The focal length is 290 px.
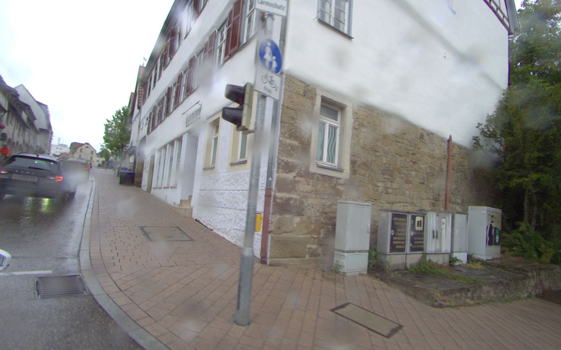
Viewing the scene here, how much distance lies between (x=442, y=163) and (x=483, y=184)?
3.45 m

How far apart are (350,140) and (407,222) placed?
230 cm

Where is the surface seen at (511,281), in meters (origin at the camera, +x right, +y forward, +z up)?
(5.41, 6.80, -2.23)

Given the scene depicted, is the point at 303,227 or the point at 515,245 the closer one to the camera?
the point at 303,227

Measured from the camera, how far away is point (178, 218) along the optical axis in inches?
368

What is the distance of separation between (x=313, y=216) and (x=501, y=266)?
603cm

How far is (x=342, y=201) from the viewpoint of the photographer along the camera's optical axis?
6.66m

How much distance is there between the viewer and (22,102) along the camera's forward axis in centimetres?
5319

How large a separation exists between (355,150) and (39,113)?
84.3 metres

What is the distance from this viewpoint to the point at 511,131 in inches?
380

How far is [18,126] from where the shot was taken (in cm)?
4582

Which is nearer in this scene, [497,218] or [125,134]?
[497,218]

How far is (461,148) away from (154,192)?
1467cm

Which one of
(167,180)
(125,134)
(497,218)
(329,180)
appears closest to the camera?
(329,180)

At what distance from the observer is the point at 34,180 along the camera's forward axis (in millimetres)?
8252

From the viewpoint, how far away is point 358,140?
6985 millimetres

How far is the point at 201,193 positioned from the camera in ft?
29.9

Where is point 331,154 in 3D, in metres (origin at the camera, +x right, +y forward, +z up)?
(1.19, 6.84, 0.64)

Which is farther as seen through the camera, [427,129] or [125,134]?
[125,134]

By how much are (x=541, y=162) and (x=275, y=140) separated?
399 inches

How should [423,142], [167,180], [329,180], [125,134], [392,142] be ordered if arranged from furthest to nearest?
[125,134]
[167,180]
[423,142]
[392,142]
[329,180]

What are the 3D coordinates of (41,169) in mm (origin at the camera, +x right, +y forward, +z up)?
(-6976, 8378, 373)

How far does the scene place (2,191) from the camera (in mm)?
7688
